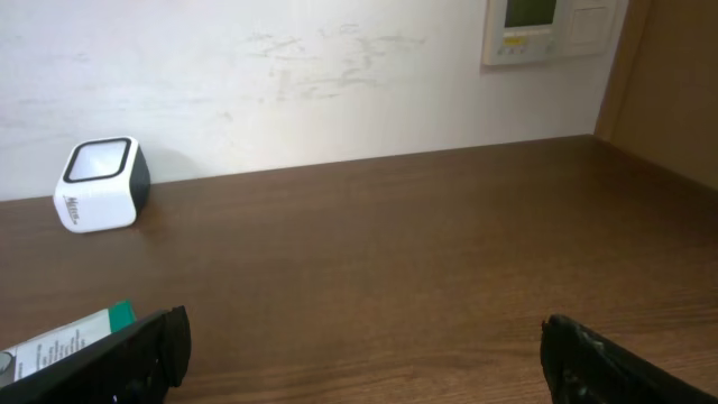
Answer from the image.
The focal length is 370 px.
### Camera distance of the point at (452, 170) (mm)? Format: JSON
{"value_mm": 582}

### Say the depth of the point at (93, 359). (in mm) Format: JSON
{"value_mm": 65}

### What's the distance between the point at (285, 150) and the point at (679, 27) (mm)? Format: JSON
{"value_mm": 619}

### Work out how far the point at (679, 27) is from the camera's viewpoint. (in mm) Format: JSON
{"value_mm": 528}

### The point at (539, 379) nearer to the lens than the point at (285, 150)? Format: JSON
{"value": true}

### Say whether the point at (498, 20) sits closer to the lens than the point at (700, 331) does. Format: JSON
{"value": false}

### dist the point at (539, 379) to the point at (498, 20) (mm)? Format: JSON
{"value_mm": 513}

